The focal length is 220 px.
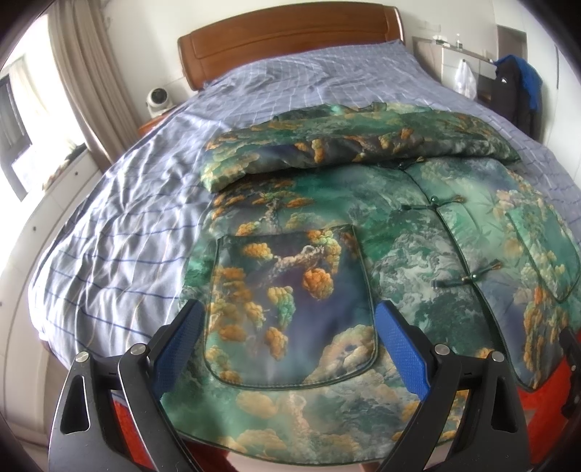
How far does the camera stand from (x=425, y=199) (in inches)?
8.79

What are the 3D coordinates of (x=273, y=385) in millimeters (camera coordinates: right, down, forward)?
(-12, 103, 140)

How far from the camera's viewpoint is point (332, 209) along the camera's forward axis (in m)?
0.24

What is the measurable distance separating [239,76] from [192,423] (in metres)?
1.65

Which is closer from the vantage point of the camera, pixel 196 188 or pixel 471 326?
pixel 471 326

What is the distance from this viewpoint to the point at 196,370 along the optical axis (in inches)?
6.06

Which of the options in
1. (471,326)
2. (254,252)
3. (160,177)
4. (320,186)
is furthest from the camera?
(160,177)

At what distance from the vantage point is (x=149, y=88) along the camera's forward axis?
5.009ft

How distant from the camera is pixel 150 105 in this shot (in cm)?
146.9

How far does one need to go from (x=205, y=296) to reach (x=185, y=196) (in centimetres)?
22.5

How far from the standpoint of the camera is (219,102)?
33.22 inches

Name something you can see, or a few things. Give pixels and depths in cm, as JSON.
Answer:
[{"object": "padded green jacket", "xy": [392, 232], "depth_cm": 20.2}, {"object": "blue checked cover", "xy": [127, 225], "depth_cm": 33.5}]

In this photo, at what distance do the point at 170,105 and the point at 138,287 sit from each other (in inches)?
84.16

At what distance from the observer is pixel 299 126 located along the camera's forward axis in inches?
13.50

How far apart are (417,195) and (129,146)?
2364 millimetres

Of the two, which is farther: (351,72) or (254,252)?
(351,72)

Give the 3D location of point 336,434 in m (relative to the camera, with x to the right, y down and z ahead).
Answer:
(0.032, 0.131, 0.110)

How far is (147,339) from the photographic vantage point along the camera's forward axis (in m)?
0.19
